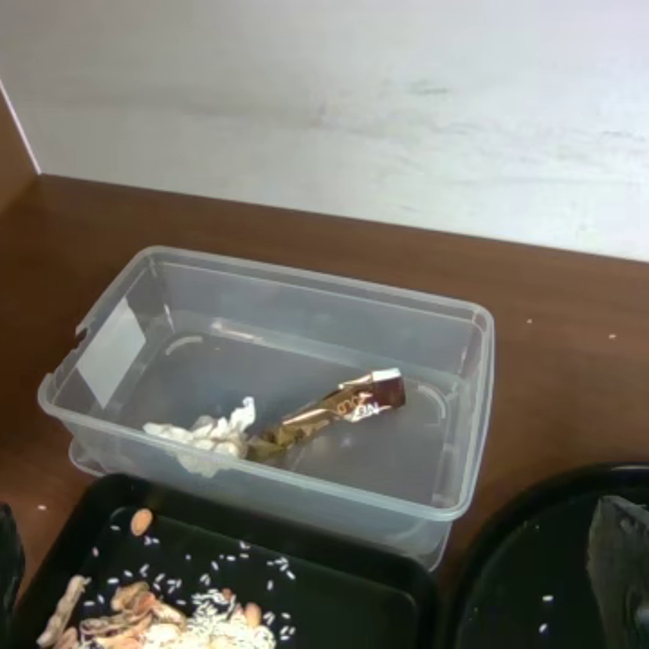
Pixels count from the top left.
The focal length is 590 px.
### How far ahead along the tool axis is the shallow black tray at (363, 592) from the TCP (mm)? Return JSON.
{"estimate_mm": 224}

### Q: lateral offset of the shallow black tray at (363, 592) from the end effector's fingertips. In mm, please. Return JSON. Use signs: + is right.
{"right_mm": 39}

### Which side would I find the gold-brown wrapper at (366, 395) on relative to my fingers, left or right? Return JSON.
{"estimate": "right"}

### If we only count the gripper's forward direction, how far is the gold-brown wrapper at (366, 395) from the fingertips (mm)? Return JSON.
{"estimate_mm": 352}

